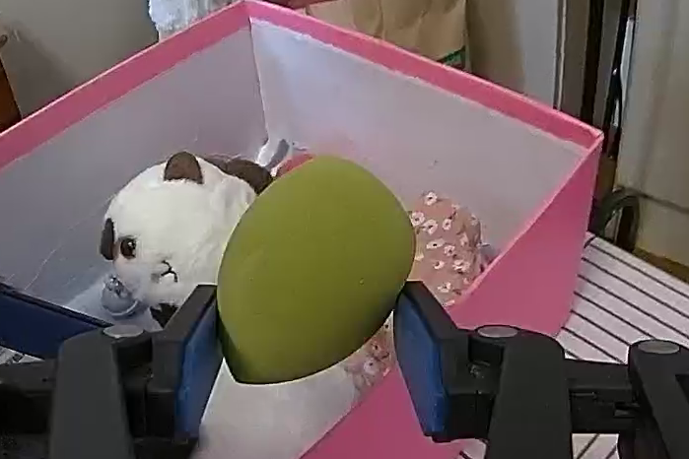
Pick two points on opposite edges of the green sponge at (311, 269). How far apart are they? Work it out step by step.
Actual span: about 4.4 cm
Edge pixels: (224, 356), (390, 191)
Span in the image = sqrt((390 - 224)^2 + (356 - 191)^2) = 234 px
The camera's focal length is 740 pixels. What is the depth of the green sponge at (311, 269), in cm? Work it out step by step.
Distance from the camera = focal length * actual span / span in the image = 740 * 4.4 / 234 = 13.9 cm
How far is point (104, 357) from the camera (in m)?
0.09
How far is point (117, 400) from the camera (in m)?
0.08
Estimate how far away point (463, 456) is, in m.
0.28
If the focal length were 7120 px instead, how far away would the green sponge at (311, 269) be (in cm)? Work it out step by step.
Distance from the camera = focal length * actual span / span in the image = 7120 * 4.4 / 234 = 133.9 cm
